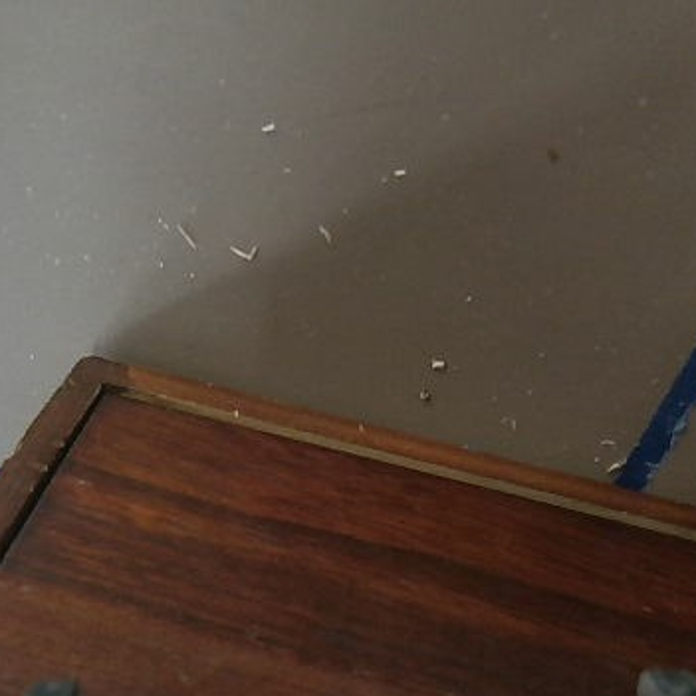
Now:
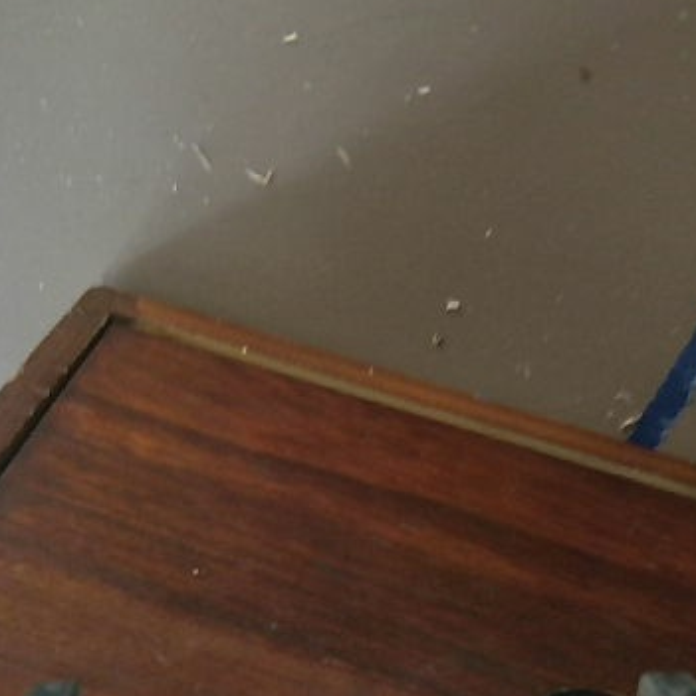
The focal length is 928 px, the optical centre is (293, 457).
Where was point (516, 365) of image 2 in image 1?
[501, 418]
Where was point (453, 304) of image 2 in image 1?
[438, 363]
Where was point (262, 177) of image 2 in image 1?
[246, 254]
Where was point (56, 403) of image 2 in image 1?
[55, 477]
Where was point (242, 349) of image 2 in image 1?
[235, 413]
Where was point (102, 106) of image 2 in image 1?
[87, 189]
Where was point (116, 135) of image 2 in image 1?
[102, 216]
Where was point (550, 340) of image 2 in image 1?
[533, 394]
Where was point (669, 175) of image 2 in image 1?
[641, 242]
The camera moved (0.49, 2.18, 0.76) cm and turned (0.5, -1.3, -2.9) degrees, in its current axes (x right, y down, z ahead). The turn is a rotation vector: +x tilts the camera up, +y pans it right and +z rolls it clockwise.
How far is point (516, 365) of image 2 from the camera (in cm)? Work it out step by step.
Match in image 1: (501, 418)
Lens distortion: small
With the camera's turn undone = (501, 418) rotated by (-0.5, 1.3, 2.9) degrees = (525, 437)
Disparity in y = 437 - 365 = 72 px
Pixels from centre = 437 - 457 = -20 px
Depth = (focal length * move down - pixels from centre * move ahead) / disparity = (928 * 2.18 - (-20) * 0.76) / 72 = (2023.04 - (-15.2)) / 72 = 2038.24 / 72 = 28.3 cm
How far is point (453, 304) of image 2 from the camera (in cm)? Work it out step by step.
Match in image 1: (438, 363)
Lens distortion: small
With the camera's turn undone = (438, 363) rotated by (-0.5, 1.3, 2.9) degrees = (464, 379)
Disparity in y = 379 - 304 = 75 px
Pixels from centre = 379 - 457 = -78 px
Depth = (focal length * move down - pixels from centre * move ahead) / disparity = (928 * 2.18 - (-78) * 0.76) / 75 = (2023.04 - (-59.28)) / 75 = 2082.32 / 75 = 27.8 cm
